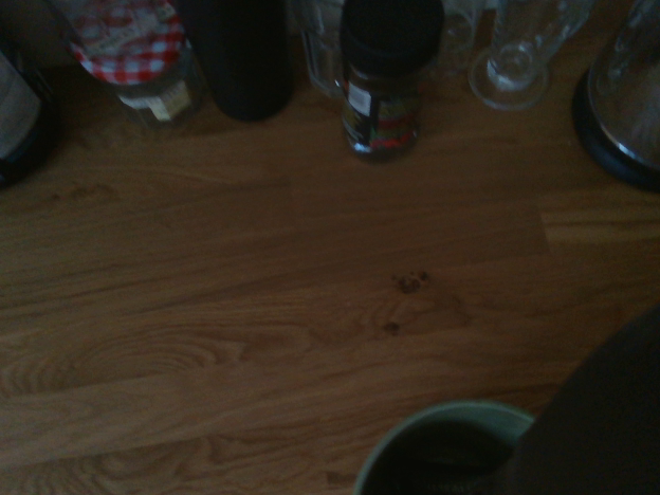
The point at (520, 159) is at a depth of 549 mm.
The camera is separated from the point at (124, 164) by 547 mm.
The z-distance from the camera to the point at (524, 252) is 521 mm.
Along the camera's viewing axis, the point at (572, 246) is 523 mm out.
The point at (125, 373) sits 490 mm from the camera.
